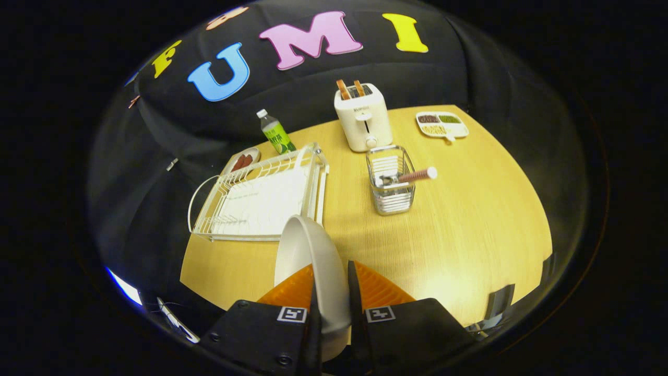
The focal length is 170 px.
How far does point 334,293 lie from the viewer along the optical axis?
0.090 meters

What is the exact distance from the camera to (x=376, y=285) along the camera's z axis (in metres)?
0.097

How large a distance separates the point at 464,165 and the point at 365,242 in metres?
0.313

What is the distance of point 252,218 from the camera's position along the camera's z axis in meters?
0.412

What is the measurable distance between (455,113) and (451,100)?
10.18 inches

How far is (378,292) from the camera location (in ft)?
0.288

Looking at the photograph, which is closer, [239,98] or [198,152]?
[239,98]

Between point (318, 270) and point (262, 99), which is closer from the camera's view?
point (318, 270)

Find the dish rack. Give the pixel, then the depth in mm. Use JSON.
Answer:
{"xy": [261, 198], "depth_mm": 448}

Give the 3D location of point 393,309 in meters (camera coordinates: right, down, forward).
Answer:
(0.027, 0.065, 0.063)

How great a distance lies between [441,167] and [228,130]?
92.2cm

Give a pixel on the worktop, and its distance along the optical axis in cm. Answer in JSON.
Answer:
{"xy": [459, 235], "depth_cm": 24.0}

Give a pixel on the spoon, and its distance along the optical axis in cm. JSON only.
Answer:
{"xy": [412, 176], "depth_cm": 21.7}

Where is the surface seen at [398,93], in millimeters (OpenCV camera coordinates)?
(259, -505, 582)

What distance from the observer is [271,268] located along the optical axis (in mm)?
314

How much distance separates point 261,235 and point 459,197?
1.375 ft

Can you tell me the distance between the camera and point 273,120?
17.42 inches

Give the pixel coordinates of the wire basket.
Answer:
(390, 183)

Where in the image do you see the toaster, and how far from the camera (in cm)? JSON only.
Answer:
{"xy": [362, 122], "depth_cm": 37.2}

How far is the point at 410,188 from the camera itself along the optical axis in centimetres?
26.8

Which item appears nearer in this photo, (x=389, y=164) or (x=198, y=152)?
(x=389, y=164)

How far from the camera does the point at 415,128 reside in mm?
462
